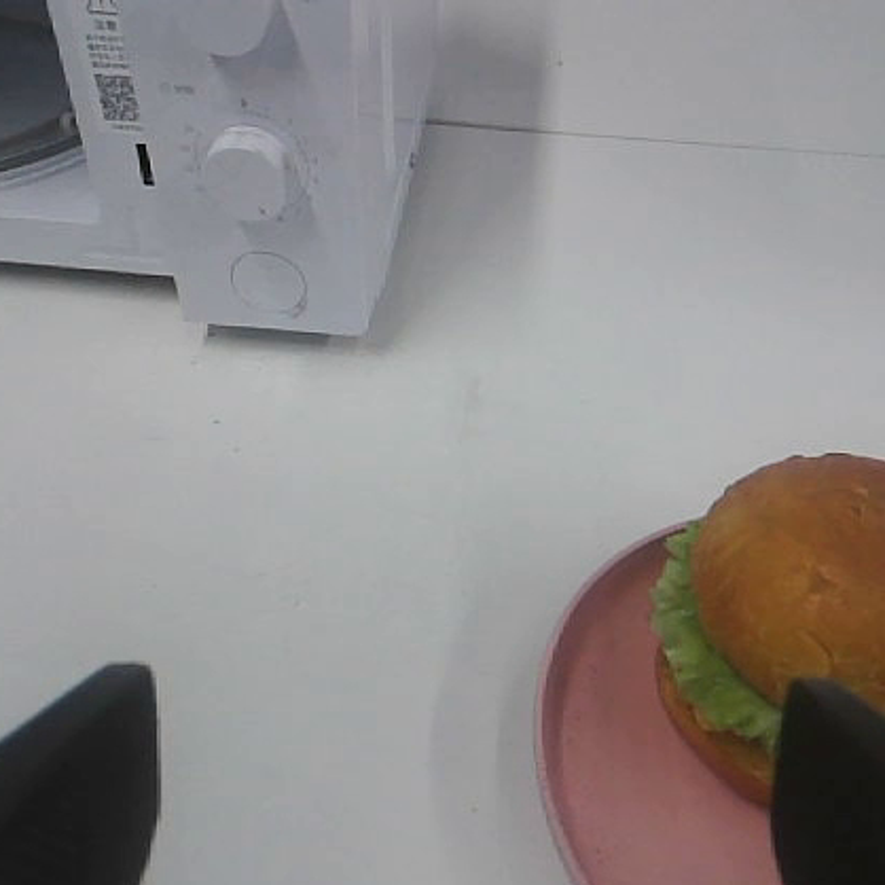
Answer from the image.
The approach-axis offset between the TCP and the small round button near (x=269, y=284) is 394 millimeters.
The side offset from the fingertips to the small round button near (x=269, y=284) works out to 90 millimeters left.
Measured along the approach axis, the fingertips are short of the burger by 179 millimeters.
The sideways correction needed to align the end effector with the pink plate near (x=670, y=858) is 66 millimeters right.
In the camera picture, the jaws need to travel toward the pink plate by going down.
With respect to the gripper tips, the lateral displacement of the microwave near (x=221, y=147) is 98 millimeters left.
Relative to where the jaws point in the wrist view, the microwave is 41 millimeters up.
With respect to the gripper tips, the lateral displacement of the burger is 111 millimeters right.
